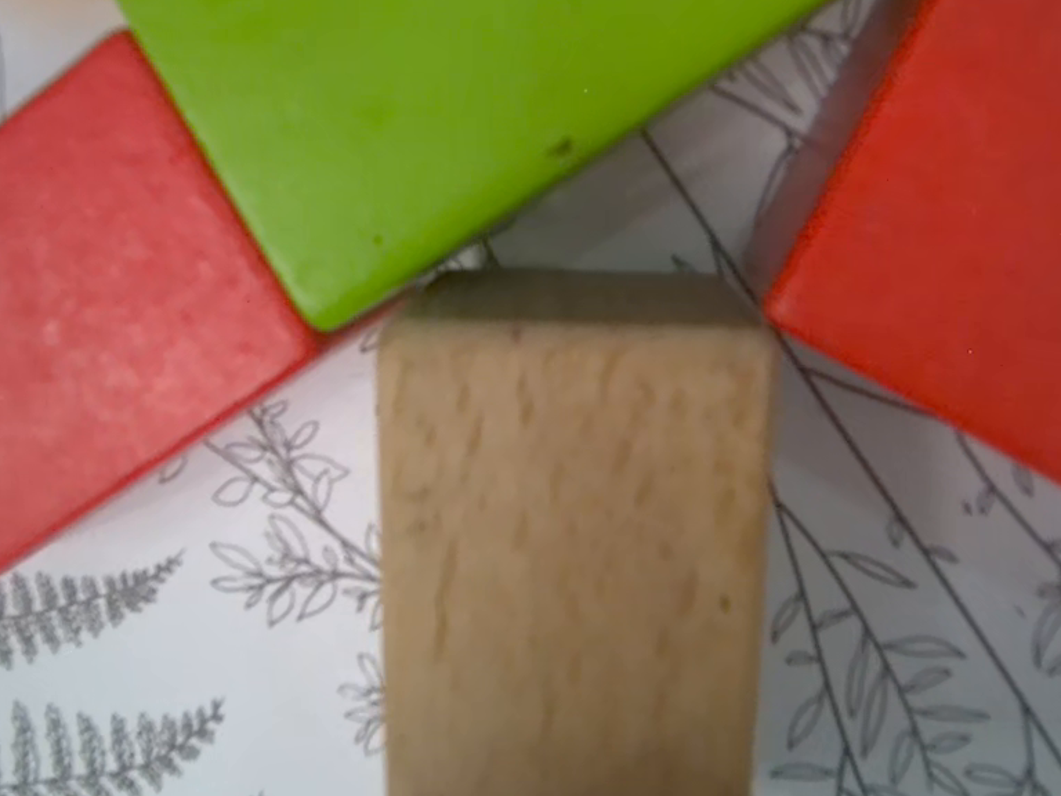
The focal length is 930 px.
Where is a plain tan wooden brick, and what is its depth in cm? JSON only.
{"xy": [579, 400], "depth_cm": 6.8}
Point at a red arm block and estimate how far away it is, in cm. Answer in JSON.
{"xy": [54, 318], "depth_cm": 7.7}
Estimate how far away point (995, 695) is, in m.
0.101
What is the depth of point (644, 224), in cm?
9.7
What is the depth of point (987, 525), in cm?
9.8
